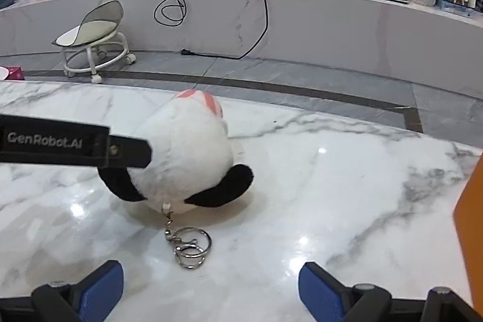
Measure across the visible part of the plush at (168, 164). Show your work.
True size ≈ 9.5 cm
Opposite edges: (112, 192), (227, 137)
Apparent size = sqrt((227 - 112)^2 + (192 - 137)^2) = 127 px
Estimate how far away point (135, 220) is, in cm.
27.9
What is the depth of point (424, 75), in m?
1.133
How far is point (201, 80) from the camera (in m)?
1.259
